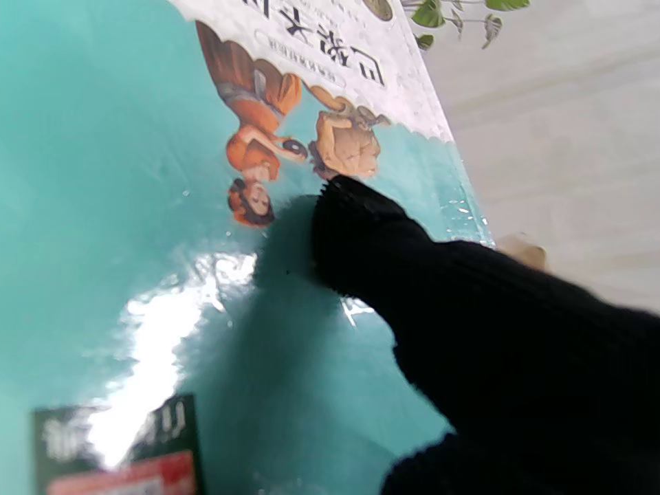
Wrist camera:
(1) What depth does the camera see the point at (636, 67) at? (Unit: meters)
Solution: Approx. 0.628 meters
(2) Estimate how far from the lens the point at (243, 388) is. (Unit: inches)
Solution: Approx. 3.4 inches
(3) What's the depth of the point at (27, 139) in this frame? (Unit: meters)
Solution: Approx. 0.073 meters
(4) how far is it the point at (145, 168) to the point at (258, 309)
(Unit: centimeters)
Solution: Approx. 4.4 centimeters
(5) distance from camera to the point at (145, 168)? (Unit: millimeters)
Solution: Approx. 89 millimeters
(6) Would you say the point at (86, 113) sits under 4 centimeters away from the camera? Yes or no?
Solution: No
